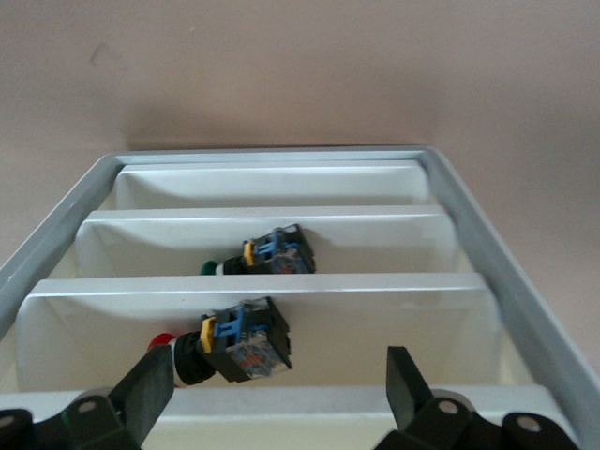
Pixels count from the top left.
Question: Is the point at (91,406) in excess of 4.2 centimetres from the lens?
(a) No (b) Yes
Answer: (b) Yes

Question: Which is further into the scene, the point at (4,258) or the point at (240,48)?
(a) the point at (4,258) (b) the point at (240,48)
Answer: (a) the point at (4,258)

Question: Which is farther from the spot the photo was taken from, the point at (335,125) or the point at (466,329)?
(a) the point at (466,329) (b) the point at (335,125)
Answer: (b) the point at (335,125)

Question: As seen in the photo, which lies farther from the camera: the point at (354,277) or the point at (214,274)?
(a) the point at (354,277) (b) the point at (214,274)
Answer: (b) the point at (214,274)

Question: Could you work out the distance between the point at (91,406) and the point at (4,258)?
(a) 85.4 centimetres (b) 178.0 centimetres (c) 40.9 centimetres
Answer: (c) 40.9 centimetres

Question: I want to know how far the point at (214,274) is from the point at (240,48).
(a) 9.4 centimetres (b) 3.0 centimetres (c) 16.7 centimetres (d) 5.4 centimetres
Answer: (c) 16.7 centimetres

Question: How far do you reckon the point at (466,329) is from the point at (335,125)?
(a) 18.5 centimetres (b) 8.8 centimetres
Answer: (a) 18.5 centimetres

